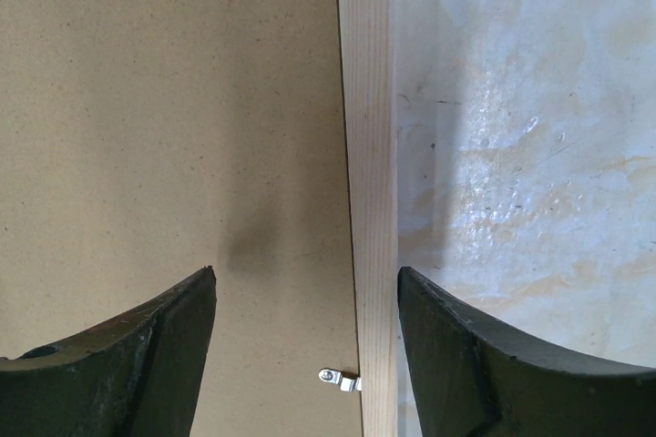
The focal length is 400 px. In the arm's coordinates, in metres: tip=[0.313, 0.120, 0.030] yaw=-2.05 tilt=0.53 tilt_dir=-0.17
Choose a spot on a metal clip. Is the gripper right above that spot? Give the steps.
Metal clip: pixel (333, 377)
Where the gripper would land: (312, 258)
Gap right in the picture ≈ 0.009 m
Gap up in the picture ≈ -0.064 m
Picture right, in the arm's axes = (cos(yaw), sin(yaw)) = (cos(-2.05), sin(-2.05)) = (-0.461, -0.887)
Picture up, in the arm's axes = (-sin(yaw), cos(yaw)) = (0.887, -0.461)
Move = gap right * picture right + gap up * picture up = 0.009 * (-0.461, -0.887) + (-0.064) * (0.887, -0.461) = (-0.061, 0.022) m
Goal = tip + move = (0.313, 0.120) + (-0.061, 0.022) = (0.252, 0.142) m
Length of the move = sqrt((-0.061)^2 + 0.022^2) = 0.065 m
Lined up (within 0.02 m)? 0.065 >= 0.02, so no
